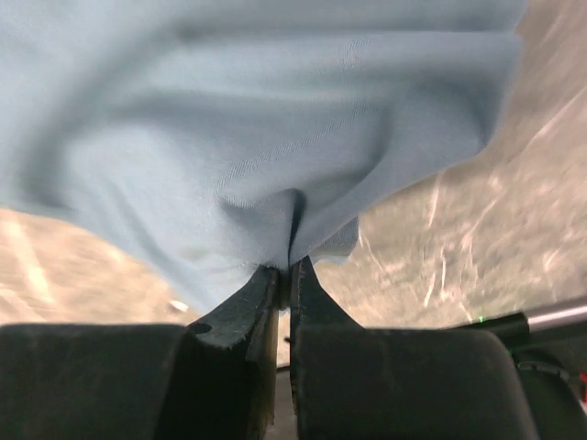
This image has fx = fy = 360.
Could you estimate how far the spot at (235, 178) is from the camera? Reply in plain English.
The distance from the camera to the spot at (235, 178) is 15.2 centimetres.
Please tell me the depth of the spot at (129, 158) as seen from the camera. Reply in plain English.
The distance between the lens and the spot at (129, 158) is 15.6 centimetres.
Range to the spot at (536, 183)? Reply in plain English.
The camera sees the spot at (536, 183) at a depth of 16.3 centimetres.
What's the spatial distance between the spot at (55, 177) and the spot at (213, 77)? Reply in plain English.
The distance from the spot at (55, 177) to the spot at (213, 77) is 9.3 centimetres.
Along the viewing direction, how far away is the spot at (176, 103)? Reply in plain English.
The spot at (176, 103) is at a depth of 14.7 centimetres.
